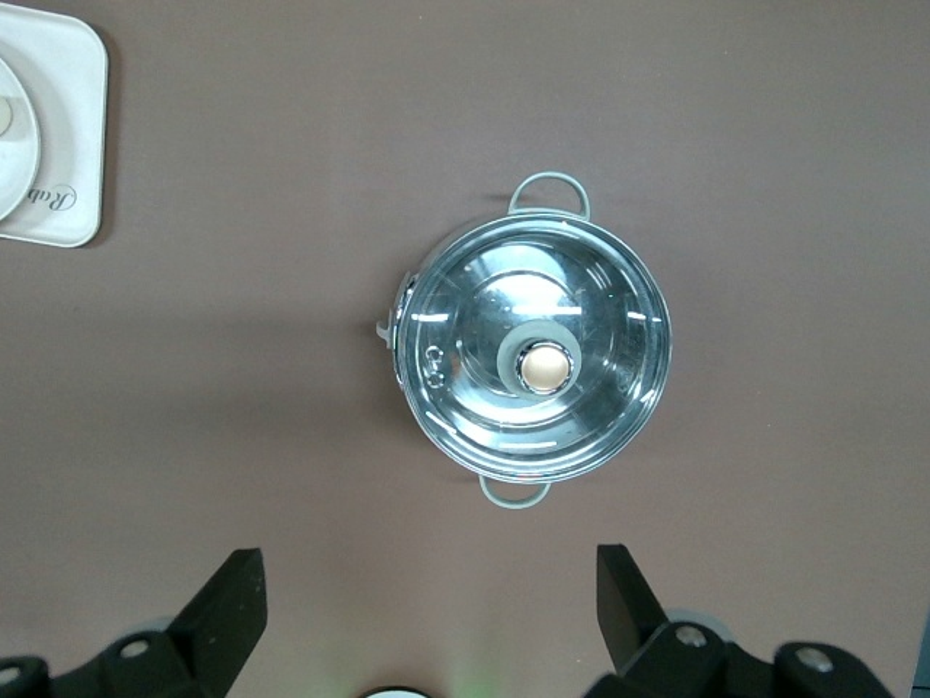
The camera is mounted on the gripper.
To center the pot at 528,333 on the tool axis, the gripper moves 6.2 cm right and 4.0 cm up.
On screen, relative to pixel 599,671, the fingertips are higher.
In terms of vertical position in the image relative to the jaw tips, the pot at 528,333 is further up.
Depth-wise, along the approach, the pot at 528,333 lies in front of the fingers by 29.7 cm.
